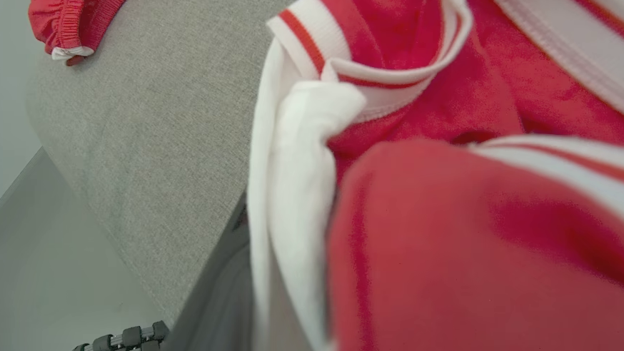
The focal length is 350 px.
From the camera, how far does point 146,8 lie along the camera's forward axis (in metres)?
0.314

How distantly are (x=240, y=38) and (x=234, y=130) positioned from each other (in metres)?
0.076

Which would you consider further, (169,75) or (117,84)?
(117,84)

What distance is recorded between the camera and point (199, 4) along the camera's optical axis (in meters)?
0.280

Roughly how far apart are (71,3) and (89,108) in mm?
100

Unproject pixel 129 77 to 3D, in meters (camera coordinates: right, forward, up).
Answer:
(-0.159, 0.287, 0.085)

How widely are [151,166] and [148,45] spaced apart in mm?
124

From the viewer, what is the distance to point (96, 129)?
0.285m

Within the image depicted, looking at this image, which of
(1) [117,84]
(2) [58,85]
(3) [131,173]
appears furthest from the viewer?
(2) [58,85]

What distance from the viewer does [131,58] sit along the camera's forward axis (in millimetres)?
295

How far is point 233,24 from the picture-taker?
25.2cm

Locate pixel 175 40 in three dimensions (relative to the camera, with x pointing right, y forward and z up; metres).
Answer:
(-0.114, 0.276, 0.113)

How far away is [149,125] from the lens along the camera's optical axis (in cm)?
25.6

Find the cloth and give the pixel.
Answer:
[463,109]

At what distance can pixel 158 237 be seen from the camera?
22.1cm

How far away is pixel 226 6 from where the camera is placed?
264mm

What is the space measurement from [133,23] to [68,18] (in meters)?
0.057
